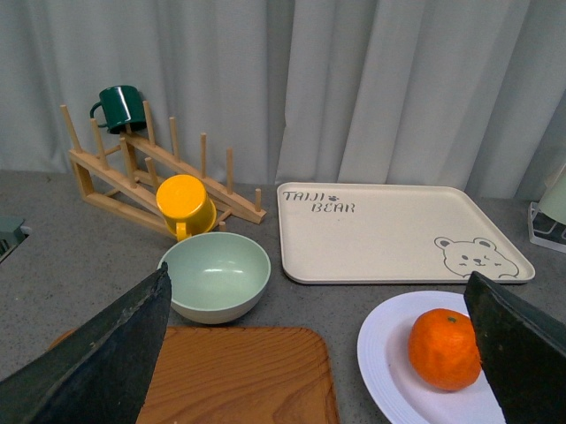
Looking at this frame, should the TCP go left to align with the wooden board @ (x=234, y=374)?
Yes
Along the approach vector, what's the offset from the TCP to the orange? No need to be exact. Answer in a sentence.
The gripper's remaining advance to be level with the orange is 6 in.
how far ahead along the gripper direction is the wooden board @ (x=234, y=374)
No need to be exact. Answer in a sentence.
Projected onto the approach axis, the distance from the fingertips to the wooden board @ (x=234, y=374) comes to 6 in.
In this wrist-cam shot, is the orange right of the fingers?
Yes
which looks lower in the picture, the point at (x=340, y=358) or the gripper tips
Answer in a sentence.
In the picture, the point at (x=340, y=358) appears lower than the gripper tips.
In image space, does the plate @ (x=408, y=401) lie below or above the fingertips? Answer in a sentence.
The plate @ (x=408, y=401) appears below the fingertips in the image.
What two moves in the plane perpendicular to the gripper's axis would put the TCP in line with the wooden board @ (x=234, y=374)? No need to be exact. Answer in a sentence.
To center the wooden board @ (x=234, y=374) on the tool axis, the gripper moves 2 in left and 10 in down.
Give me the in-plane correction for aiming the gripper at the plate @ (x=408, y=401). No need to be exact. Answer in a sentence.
Aiming the tool tip at the plate @ (x=408, y=401) without moving forward requires 4 in right and 10 in down.
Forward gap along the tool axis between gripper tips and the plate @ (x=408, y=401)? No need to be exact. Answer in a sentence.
The gripper's remaining advance to be level with the plate @ (x=408, y=401) is 5 in.
